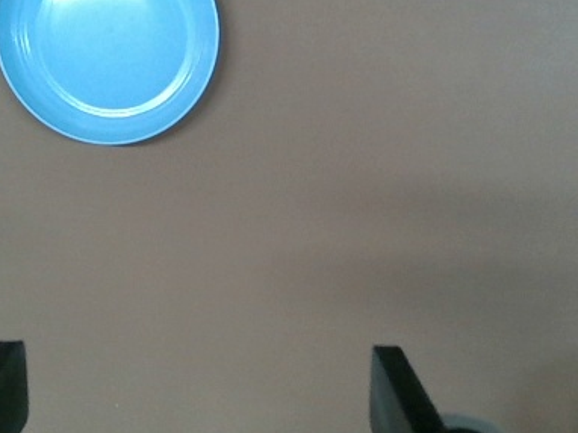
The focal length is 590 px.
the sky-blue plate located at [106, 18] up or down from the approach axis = up
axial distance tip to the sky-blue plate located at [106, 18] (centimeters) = 38.3
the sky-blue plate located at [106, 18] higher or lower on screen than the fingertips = higher
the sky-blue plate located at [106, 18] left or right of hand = left
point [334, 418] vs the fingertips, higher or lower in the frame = lower
